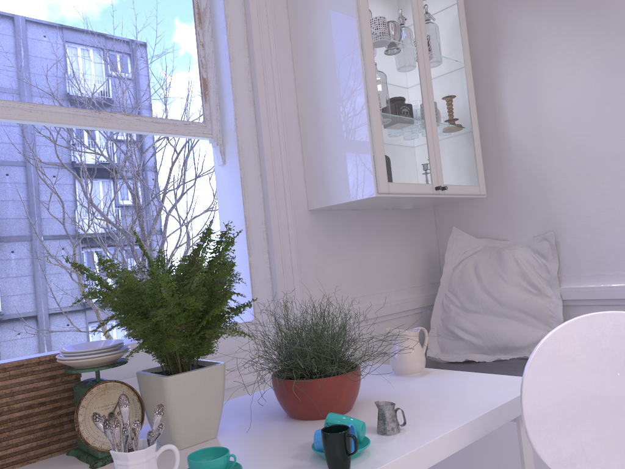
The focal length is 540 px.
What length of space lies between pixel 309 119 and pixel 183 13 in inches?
26.0

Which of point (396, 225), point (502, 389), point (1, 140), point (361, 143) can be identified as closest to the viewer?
point (502, 389)

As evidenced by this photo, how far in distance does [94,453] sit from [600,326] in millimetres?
1143

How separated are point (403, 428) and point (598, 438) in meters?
0.40

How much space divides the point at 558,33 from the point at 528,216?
841 mm

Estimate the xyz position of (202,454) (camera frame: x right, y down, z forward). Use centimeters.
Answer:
(-21, 43, 105)

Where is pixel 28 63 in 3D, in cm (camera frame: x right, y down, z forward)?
(-93, -56, 177)

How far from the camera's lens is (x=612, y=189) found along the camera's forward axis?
7.63 ft

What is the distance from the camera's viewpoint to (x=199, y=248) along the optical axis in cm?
129

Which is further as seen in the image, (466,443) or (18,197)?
(18,197)

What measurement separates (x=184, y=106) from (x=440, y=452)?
1.60 metres

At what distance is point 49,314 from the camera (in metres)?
4.71

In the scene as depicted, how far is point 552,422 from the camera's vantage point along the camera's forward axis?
1.10 metres

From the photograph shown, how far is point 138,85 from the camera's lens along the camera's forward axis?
203 cm

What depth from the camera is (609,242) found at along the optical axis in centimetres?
234

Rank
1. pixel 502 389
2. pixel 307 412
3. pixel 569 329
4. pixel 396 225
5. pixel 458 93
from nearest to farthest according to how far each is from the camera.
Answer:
pixel 569 329 → pixel 307 412 → pixel 502 389 → pixel 458 93 → pixel 396 225

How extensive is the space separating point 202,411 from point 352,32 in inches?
60.4

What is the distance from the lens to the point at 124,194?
17.3 ft

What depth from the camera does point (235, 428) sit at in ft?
4.44

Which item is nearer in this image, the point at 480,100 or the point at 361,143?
the point at 361,143

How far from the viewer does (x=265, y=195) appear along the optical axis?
2.22m

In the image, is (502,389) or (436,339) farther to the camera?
(436,339)

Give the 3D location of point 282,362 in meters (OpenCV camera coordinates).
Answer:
(-0.08, 0.33, 1.41)
